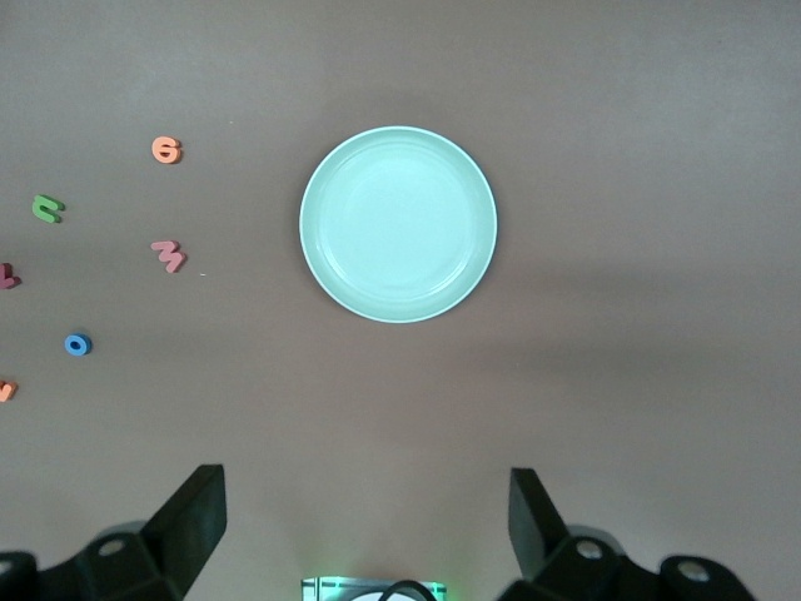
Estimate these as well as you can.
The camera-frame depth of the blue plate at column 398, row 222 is 51 cm.
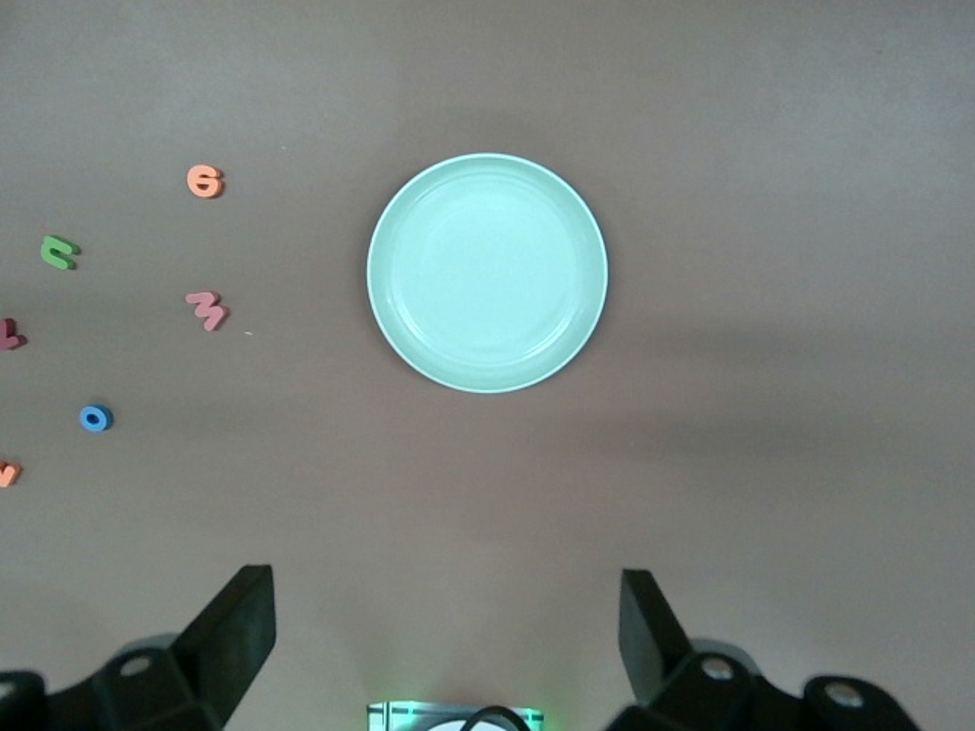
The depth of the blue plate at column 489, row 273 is 51 cm.
